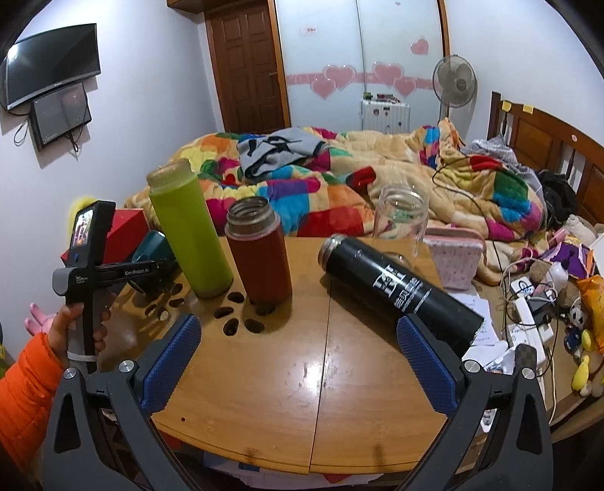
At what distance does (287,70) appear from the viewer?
66.43 inches

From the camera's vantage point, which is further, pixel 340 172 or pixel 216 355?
pixel 340 172

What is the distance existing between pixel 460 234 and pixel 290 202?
0.416 meters

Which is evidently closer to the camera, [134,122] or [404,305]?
[404,305]

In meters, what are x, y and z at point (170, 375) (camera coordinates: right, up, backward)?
(-0.053, -0.052, -0.073)

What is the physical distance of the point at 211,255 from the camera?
0.278 metres

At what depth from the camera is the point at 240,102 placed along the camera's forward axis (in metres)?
2.403

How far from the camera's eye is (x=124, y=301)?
1.000ft

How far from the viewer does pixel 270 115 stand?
8.124 ft

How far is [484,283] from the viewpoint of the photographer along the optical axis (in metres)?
0.492

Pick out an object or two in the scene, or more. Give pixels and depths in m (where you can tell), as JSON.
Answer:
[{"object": "black flask", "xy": [397, 291], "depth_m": 0.219}, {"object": "green bottle", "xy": [189, 230], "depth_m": 0.243}, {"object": "clear jar", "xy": [400, 218]}, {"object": "red flask", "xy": [260, 253], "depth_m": 0.234}, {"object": "teal cup", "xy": [151, 245], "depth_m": 0.305}]

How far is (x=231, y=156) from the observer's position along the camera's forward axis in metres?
1.033

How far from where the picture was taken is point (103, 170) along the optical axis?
1058mm

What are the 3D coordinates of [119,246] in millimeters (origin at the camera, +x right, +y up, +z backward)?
(-501, 1, -506)

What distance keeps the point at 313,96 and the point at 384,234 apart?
205.5cm

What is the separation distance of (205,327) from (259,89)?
9.209 feet

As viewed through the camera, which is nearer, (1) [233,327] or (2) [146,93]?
(1) [233,327]

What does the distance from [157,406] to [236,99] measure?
304.3 centimetres
